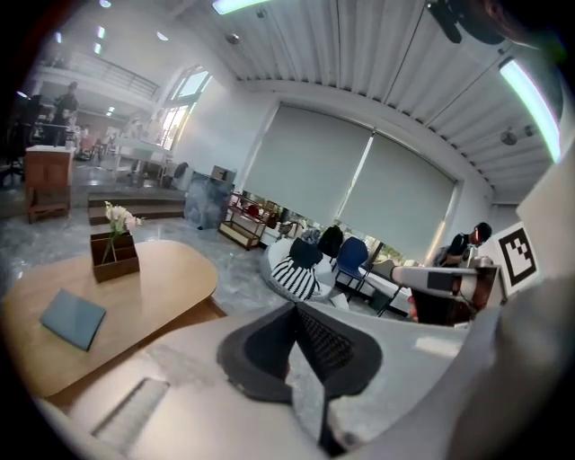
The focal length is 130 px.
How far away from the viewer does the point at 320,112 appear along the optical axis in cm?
178.8

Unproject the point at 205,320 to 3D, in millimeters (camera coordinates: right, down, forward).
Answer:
(-370, 369, 463)

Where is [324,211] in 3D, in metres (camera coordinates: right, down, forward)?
(0.509, -0.350, 2.044)

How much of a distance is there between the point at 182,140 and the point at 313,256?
383.4 cm

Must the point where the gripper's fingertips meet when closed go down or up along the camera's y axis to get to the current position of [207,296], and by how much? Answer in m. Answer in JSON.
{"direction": "down", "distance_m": 0.198}

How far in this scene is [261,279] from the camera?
1422mm

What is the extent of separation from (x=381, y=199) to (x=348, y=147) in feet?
3.06

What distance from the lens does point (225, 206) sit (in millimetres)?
2068

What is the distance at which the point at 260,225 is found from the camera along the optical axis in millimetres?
2060

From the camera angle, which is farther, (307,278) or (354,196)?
(354,196)

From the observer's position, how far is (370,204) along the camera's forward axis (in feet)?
6.01

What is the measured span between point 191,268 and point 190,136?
133.76 inches

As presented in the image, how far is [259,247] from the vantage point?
214.5 centimetres

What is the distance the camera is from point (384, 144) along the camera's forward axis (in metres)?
1.63

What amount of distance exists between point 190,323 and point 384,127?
2922mm

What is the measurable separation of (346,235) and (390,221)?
2.364 feet

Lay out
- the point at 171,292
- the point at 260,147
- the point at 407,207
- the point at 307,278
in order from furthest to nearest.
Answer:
1. the point at 260,147
2. the point at 407,207
3. the point at 307,278
4. the point at 171,292

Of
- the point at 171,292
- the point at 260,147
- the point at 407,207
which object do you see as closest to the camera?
the point at 171,292

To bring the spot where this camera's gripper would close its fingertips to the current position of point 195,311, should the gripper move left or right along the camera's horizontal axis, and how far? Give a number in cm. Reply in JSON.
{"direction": "left", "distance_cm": 42.8}

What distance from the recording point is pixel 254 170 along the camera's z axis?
7.159ft

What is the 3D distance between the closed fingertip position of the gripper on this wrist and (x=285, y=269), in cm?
134.1

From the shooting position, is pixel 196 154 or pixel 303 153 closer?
pixel 303 153

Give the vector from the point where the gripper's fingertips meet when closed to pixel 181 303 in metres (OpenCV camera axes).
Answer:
(-0.407, 0.198, 0.270)

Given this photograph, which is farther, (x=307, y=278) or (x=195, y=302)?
(x=307, y=278)

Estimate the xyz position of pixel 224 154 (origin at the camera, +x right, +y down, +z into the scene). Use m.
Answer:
(-1.222, -1.450, 2.084)

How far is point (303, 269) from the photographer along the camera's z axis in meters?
1.58

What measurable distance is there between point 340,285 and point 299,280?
867mm
